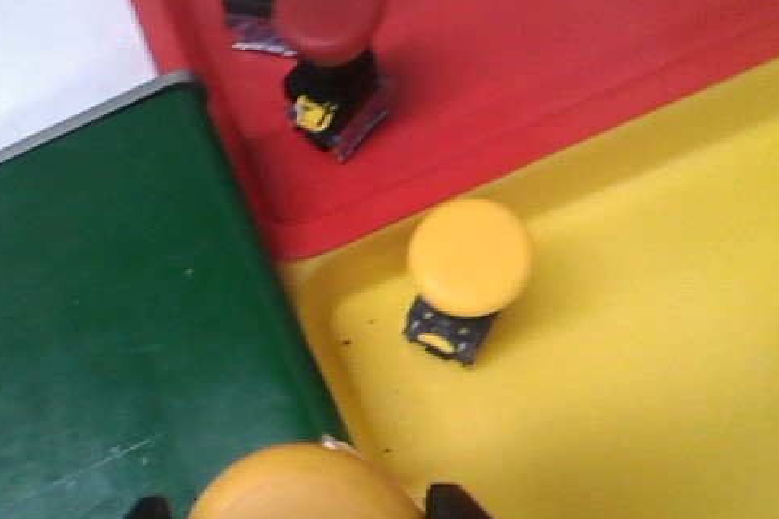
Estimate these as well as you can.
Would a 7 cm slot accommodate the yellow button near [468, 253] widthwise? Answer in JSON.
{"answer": true}
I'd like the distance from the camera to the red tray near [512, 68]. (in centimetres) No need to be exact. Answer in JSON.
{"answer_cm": 34}
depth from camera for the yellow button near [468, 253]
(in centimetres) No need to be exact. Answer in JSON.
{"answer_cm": 25}
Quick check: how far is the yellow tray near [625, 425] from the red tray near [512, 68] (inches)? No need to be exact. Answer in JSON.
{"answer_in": 6}
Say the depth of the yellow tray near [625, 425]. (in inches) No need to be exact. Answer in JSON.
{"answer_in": 12}
